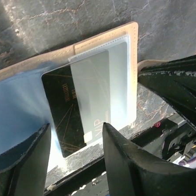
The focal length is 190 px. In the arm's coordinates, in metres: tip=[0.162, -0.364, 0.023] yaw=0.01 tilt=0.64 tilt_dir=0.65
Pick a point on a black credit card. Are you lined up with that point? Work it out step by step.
Black credit card: at (63, 104)
Going straight down, the gripper lands at: (71, 123)
Offset right in the picture ~ -0.007 m
Offset up in the picture ~ 0.020 m
Picture right, in the arm's axes = (cos(yaw), sin(yaw)) = (cos(0.01), sin(0.01)) = (1.000, 0.010)
Picture up, in the arm's axes = (-sin(yaw), cos(yaw)) = (-0.010, 1.000)
Move = offset right * picture right + offset up * picture up = -0.007 * (1.000, 0.010) + 0.020 * (-0.010, 1.000) = (-0.007, 0.020) m
New position = tip + move = (0.162, -0.364) + (-0.007, 0.020) = (0.155, -0.344) m
Length of the move = sqrt((-0.007)**2 + 0.020**2) = 0.021 m
Lined up (within 0.02 m)? 0.021 >= 0.02, so no
